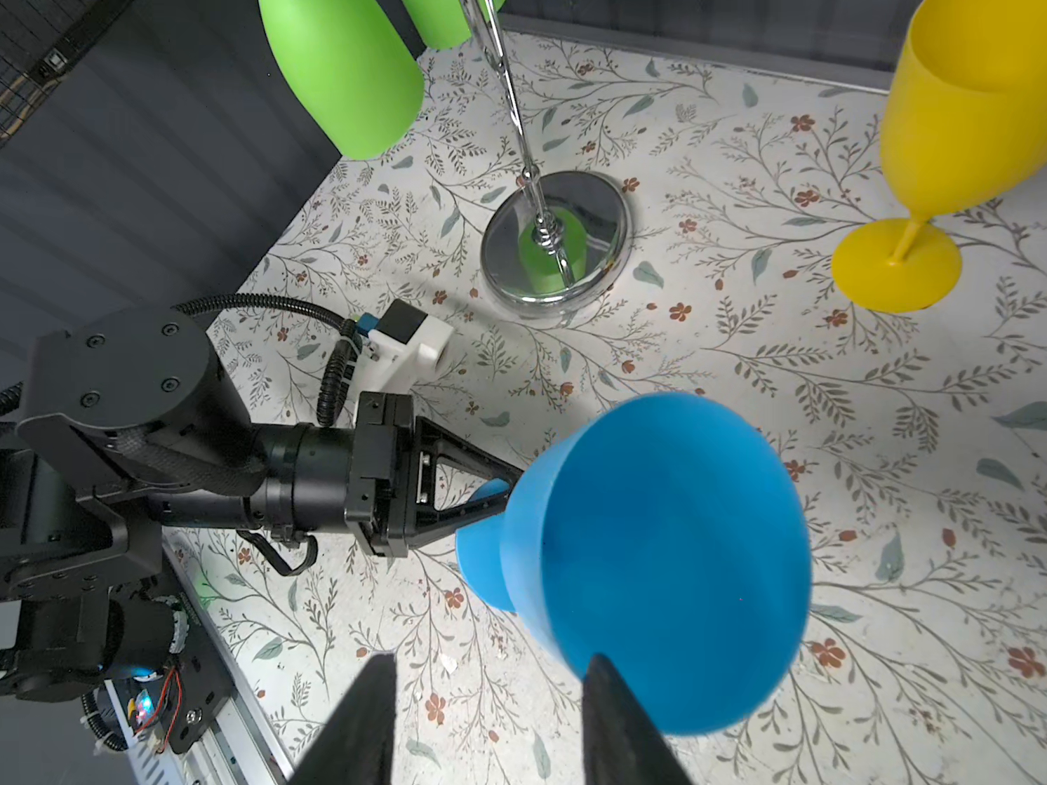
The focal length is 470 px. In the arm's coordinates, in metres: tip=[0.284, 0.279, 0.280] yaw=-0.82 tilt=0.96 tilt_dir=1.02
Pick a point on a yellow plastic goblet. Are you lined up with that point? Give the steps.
Yellow plastic goblet: pixel (992, 45)
Spot straight below the gripper: (621, 655)
Gap right in the picture ~ 0.227 m
Gap up in the picture ~ 0.257 m
Picture right, in the arm's axes = (cos(yaw), sin(yaw)) = (cos(-0.82), sin(-0.82)) = (0.682, -0.731)
Picture up, in the arm's axes = (-sin(yaw), cos(yaw)) = (0.731, 0.682)
Move = gap right * picture right + gap up * picture up = 0.227 * (0.682, -0.731) + 0.257 * (0.731, 0.682) = (0.343, 0.009) m
Goal = tip + move = (0.284, 0.279) + (0.343, 0.009) = (0.627, 0.288) m
Distance to move = sqrt(0.343**2 + 0.009**2) = 0.343 m
Lined up (within 0.02 m)? 0.343 >= 0.02, so no
